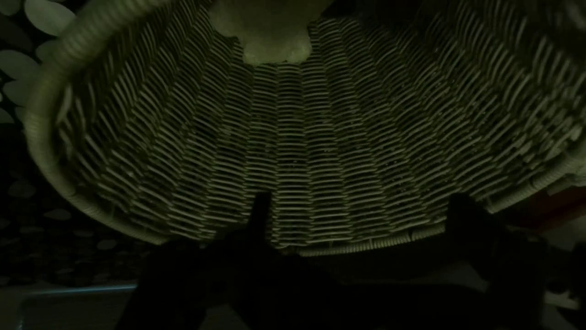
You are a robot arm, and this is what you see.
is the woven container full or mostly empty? mostly empty
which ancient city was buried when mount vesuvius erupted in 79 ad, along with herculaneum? pompeii
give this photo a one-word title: wicker
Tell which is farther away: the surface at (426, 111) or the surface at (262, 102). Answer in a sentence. The more distant is the surface at (262, 102).
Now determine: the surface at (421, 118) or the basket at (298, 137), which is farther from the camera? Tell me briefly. The basket at (298, 137).
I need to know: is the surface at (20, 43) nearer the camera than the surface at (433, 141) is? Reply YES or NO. NO.
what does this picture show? a dim view into a large wicker basket with something pale and soft-looking at the far end, and dark gripper shapes along the near edge.
